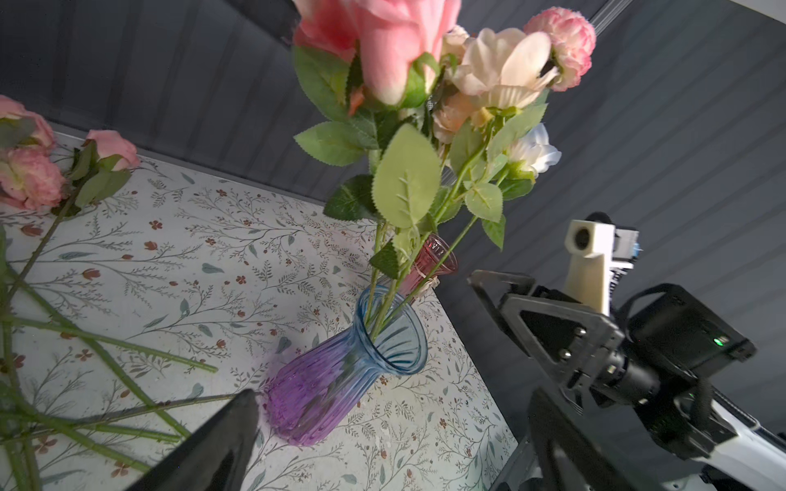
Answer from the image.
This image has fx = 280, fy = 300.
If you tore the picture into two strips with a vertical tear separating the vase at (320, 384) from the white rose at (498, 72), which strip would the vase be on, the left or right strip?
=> left
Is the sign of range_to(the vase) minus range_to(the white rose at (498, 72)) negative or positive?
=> positive
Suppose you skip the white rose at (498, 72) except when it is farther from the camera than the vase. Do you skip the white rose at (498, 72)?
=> yes
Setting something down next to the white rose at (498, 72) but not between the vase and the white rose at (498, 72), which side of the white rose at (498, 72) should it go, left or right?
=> right
